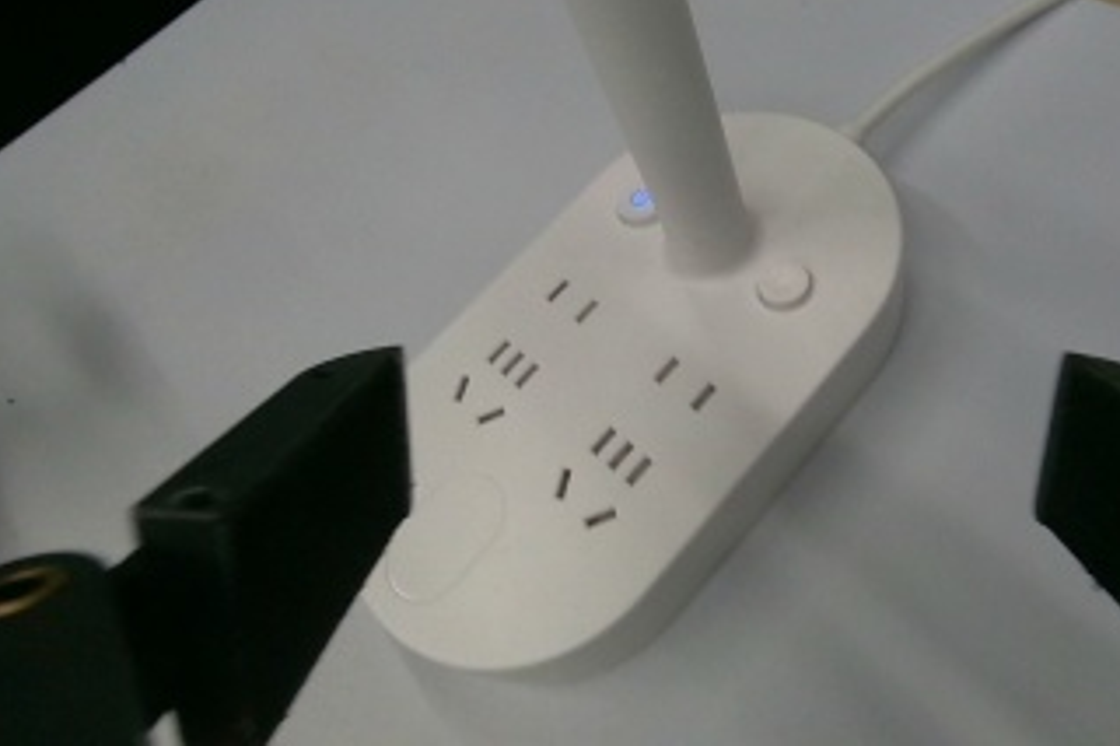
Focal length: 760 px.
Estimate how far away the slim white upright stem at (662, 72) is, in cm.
15.0
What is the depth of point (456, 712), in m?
0.199
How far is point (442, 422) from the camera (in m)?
0.208
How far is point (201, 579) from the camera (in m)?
0.062
